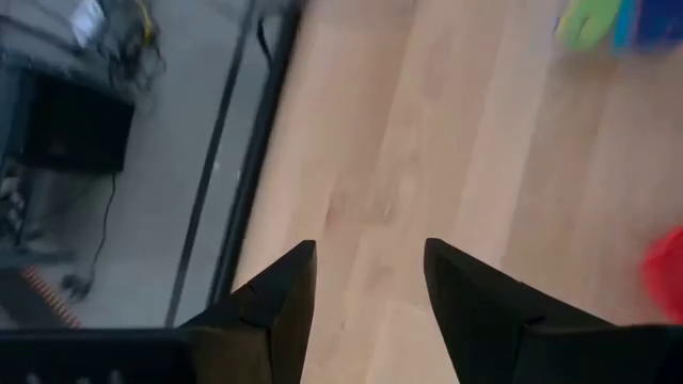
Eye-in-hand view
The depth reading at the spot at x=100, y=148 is 200 centimeters.
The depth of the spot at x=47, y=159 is 179 centimeters.
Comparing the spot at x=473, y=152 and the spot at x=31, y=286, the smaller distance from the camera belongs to the spot at x=473, y=152.
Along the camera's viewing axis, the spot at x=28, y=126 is 169 centimeters out.
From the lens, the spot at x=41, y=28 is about 222 centimeters away.
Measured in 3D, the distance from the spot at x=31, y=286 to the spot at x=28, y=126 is 148 centimeters.
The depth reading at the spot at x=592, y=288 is 27 centimeters.
